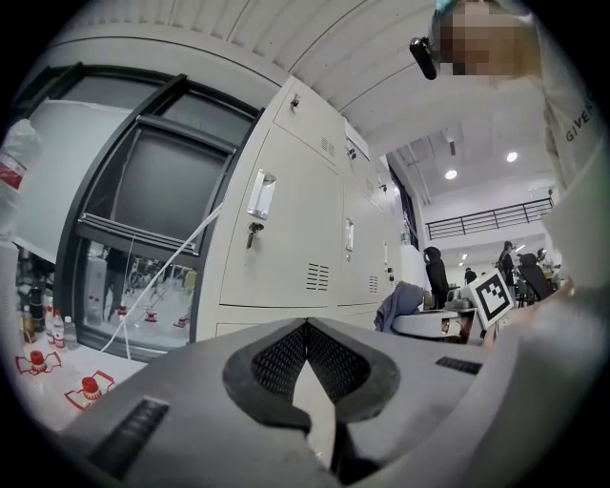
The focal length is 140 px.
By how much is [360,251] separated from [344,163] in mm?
348

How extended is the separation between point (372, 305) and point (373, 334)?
497 mm

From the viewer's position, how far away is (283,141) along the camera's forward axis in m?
0.339

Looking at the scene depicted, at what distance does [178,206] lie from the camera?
73.5 cm

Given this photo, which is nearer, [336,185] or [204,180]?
[336,185]

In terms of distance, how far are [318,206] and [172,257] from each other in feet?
1.938

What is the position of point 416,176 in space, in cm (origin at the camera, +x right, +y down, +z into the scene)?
(400.5, -245.4, 419.6)

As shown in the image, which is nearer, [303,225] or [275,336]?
[275,336]

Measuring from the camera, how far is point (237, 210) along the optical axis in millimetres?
248

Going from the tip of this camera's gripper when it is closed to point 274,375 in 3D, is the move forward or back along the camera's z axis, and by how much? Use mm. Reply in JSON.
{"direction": "back", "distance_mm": 47}

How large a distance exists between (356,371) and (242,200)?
0.944ft

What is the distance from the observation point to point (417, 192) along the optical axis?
4808 mm

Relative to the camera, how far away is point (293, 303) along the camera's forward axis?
29.1 centimetres

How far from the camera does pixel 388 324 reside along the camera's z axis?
0.183 metres

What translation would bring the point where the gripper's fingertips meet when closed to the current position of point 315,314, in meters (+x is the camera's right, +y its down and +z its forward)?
(0.014, 0.113, 0.212)

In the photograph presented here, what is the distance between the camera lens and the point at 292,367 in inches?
3.05

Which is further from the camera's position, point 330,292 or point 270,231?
point 330,292

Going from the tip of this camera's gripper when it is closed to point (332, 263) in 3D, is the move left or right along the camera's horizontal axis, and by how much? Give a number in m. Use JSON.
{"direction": "right", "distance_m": 0.063}

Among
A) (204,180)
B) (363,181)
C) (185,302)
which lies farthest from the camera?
(204,180)

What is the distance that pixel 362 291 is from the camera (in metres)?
0.460

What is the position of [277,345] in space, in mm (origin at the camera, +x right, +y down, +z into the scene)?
(-15, 56, 69)

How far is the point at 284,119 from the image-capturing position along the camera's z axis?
35.5cm

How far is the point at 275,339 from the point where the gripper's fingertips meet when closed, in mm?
45

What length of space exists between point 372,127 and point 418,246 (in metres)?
4.942

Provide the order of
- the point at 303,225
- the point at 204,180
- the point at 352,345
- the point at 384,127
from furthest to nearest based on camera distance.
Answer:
1. the point at 384,127
2. the point at 204,180
3. the point at 303,225
4. the point at 352,345

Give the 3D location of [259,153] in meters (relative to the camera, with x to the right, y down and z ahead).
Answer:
(-0.105, -0.207, 0.290)

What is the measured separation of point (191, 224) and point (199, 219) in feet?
0.208
